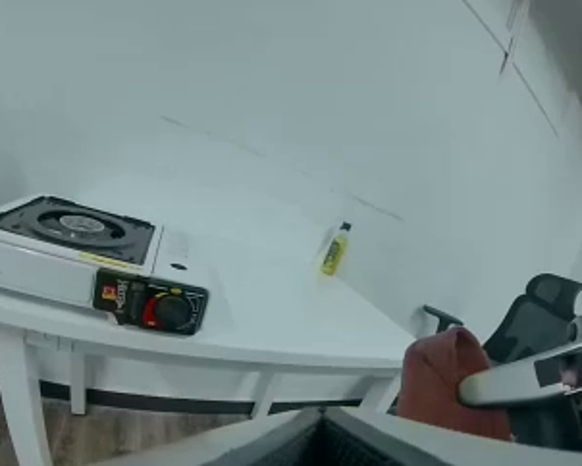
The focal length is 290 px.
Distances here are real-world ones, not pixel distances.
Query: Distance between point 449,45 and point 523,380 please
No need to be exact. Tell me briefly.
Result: Around 1465 mm.
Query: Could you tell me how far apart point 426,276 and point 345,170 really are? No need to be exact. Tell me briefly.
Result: ~738 mm
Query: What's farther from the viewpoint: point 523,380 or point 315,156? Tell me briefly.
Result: Point 315,156, I'd say.
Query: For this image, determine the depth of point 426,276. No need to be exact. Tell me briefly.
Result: I'd say 1389 mm.
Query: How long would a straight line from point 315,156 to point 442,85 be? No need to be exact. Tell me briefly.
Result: Roughly 707 mm in a straight line.
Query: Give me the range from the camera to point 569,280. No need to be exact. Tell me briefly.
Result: That's 1062 mm.
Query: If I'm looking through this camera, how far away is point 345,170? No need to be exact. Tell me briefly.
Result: 1080 mm, roughly.
